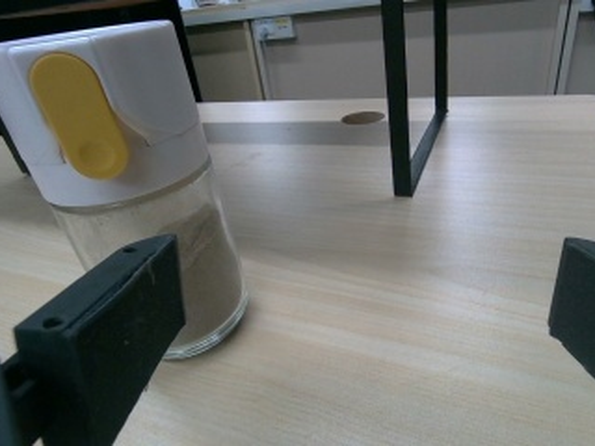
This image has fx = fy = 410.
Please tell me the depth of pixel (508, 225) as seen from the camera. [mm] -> around 273 millimeters
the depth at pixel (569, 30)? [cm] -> around 119.0 centimeters
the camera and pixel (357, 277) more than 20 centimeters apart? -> yes
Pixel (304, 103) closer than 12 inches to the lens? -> no
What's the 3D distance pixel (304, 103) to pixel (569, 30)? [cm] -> around 108.0 centimeters
